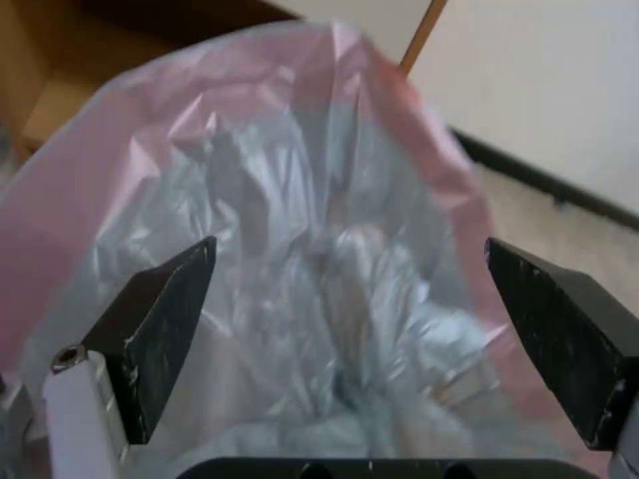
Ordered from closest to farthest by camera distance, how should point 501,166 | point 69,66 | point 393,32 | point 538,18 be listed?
point 393,32, point 69,66, point 538,18, point 501,166

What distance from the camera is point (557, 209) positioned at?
101.0cm

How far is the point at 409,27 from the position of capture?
0.30 metres

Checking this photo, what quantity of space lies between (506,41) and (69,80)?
776mm

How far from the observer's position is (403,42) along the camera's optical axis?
12.30 inches

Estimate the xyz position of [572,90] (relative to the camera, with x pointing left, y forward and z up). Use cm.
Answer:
(-60.1, 77.1, 26.3)

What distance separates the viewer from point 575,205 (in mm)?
1074

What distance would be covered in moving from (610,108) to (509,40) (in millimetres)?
358

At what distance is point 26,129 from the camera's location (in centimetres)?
37.0

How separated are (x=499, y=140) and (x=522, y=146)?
0.247ft

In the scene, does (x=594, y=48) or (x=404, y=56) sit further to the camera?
(x=594, y=48)

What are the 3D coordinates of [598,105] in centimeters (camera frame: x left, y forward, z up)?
(-69.0, 80.4, 24.7)

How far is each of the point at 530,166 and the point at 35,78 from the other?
1.11 meters

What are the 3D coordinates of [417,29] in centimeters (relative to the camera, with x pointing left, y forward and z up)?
(-9.1, 30.4, 14.6)

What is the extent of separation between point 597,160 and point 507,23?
1.748 feet

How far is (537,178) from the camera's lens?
99.3cm

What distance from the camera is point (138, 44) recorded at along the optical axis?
1.598 ft

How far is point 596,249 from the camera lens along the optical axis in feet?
3.32

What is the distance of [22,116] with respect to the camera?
1.194 feet

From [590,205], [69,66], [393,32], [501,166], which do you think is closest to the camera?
[393,32]

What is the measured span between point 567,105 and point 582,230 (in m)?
0.39
